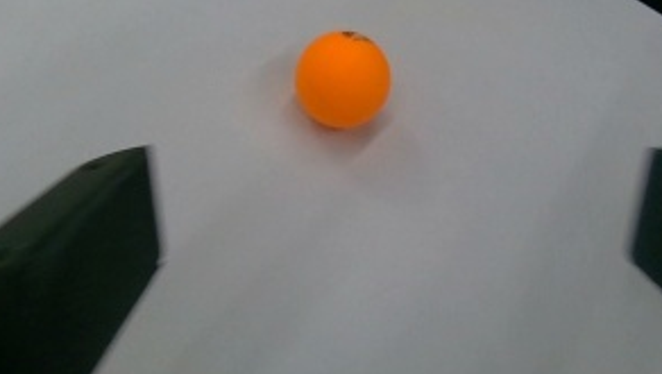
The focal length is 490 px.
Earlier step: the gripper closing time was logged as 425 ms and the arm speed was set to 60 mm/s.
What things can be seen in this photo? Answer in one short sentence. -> An orange ball on a pale surface, with two dark gripper fingers at the sides.
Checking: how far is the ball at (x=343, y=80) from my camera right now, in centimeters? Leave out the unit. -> 19.0
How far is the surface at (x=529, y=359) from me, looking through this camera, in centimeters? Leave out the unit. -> 18.7
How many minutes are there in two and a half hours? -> 150 minutes
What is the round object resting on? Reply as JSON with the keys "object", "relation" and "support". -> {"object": "orange ball", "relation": "on", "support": "pale grey surface"}
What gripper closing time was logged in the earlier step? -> 425 ms
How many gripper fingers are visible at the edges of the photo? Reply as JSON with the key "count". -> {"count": 2}
